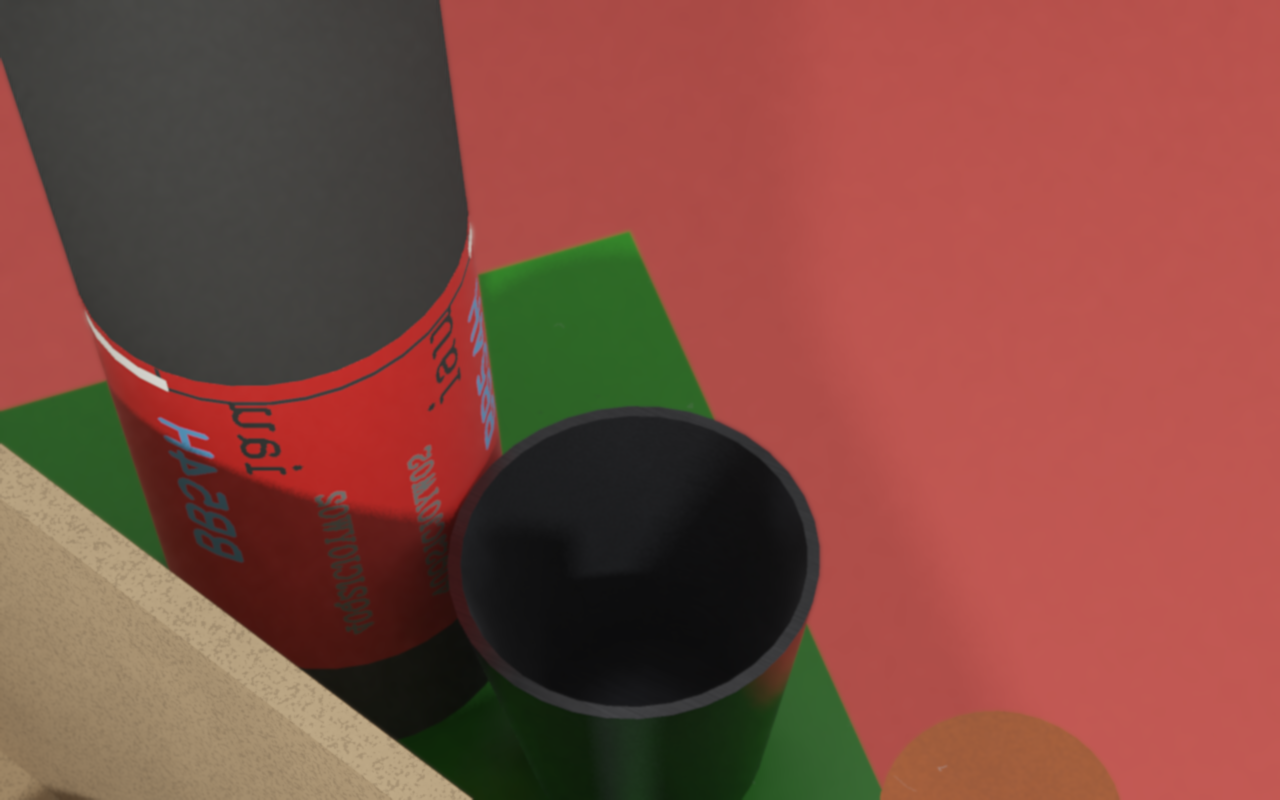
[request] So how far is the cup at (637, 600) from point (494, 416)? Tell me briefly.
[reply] 7.4 cm or so.
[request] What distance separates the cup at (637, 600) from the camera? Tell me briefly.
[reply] Maybe 67.5 cm.
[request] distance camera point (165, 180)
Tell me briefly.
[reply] About 49.9 cm.
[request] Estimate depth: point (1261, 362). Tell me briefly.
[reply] About 177.1 cm from the camera.
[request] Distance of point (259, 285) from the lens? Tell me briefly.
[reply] Depth: 52.4 cm.
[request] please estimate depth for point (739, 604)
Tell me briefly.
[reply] The depth is 65.9 cm.
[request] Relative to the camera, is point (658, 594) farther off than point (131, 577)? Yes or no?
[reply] yes
